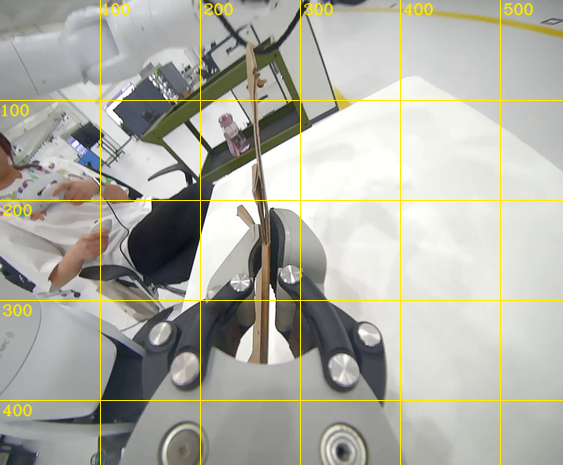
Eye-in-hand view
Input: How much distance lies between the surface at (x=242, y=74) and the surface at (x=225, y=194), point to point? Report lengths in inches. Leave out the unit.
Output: 18.7
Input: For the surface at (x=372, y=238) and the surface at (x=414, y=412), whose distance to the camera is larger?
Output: surface at (x=372, y=238)
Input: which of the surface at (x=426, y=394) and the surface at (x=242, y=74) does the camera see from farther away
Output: surface at (x=242, y=74)
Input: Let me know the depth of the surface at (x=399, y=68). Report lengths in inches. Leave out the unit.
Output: 61.1
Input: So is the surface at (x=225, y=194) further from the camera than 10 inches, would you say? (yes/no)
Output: yes
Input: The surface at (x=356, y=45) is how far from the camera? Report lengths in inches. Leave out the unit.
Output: 86.7
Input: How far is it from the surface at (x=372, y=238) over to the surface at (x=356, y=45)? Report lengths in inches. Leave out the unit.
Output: 111.8
